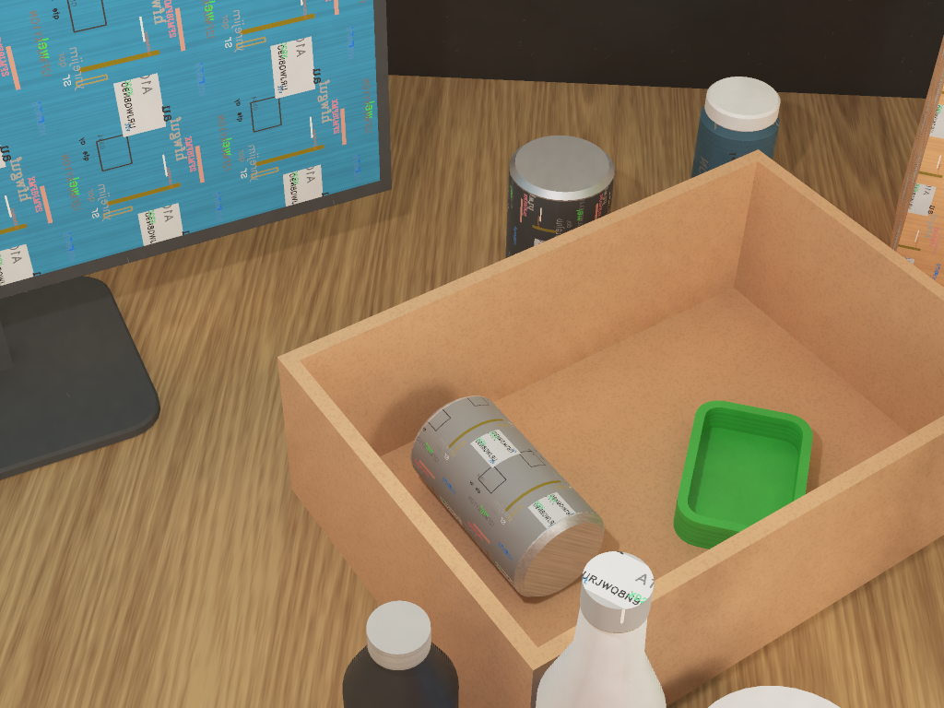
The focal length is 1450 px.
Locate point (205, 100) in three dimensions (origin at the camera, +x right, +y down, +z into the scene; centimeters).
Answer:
(-16.9, -16.1, 92.0)

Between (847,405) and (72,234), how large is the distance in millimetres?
533

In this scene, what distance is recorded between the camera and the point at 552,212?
999mm

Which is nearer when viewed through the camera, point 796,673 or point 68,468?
point 796,673

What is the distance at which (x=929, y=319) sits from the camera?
0.919 m

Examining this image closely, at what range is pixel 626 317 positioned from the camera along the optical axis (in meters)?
1.027

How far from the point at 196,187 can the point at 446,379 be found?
8.23 inches

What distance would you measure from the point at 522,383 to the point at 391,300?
13.3 centimetres

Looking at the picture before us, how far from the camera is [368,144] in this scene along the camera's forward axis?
1.001m

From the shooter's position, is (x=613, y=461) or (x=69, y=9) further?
(x=613, y=461)

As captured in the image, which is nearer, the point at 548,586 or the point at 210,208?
the point at 548,586

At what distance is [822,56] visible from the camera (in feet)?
4.097

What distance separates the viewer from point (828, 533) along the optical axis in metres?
0.812

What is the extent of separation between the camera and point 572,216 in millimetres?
1001

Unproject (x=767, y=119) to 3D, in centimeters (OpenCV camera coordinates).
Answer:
(22.1, -17.5, 108.2)

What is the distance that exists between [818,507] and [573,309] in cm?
25.9

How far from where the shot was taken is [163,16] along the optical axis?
868 millimetres
